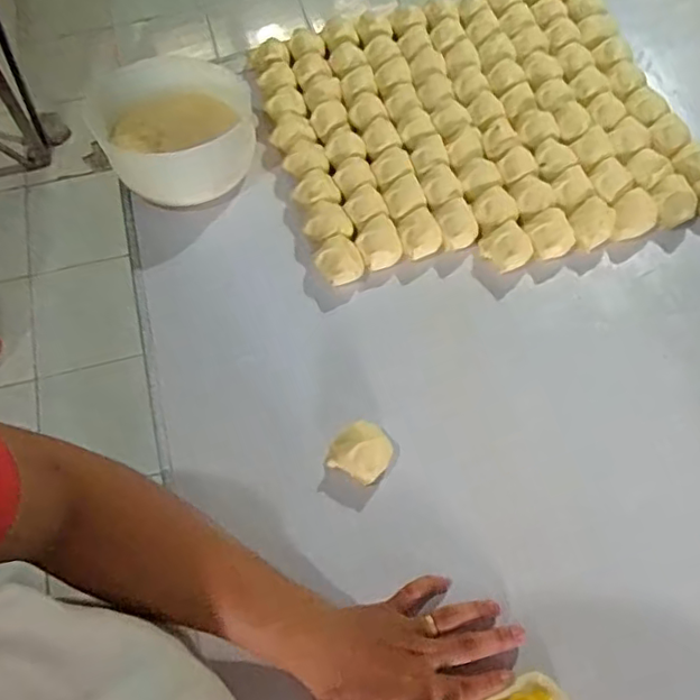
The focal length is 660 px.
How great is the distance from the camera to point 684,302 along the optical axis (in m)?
0.677

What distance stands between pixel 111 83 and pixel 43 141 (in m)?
1.470

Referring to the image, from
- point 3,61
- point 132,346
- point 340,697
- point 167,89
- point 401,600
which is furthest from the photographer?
point 3,61

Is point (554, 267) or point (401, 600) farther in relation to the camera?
point (554, 267)

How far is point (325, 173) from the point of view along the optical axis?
743 mm

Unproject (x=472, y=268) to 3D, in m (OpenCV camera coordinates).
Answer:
(0.130, -0.086, 0.699)

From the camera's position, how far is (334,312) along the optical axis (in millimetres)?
694

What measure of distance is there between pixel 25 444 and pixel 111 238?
152.1cm

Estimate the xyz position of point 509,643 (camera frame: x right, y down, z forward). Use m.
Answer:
(0.128, 0.235, 0.529)

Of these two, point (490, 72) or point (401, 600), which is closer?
point (401, 600)

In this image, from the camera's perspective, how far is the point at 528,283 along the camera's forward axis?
27.49 inches

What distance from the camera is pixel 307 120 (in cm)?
77.5

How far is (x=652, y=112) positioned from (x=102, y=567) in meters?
0.720

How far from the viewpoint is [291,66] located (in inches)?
32.17

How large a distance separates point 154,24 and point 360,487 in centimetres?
243.1

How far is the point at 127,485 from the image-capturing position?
442 mm

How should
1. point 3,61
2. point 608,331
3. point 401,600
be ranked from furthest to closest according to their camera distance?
point 3,61 → point 608,331 → point 401,600

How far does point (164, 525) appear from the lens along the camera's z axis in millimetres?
455

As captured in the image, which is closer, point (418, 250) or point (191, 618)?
point (191, 618)

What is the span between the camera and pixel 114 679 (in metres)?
0.341

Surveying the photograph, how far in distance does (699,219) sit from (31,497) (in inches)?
26.97

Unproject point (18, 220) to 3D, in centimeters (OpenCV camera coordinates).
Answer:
(-94.2, -36.8, 187.4)

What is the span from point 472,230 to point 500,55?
0.257 m
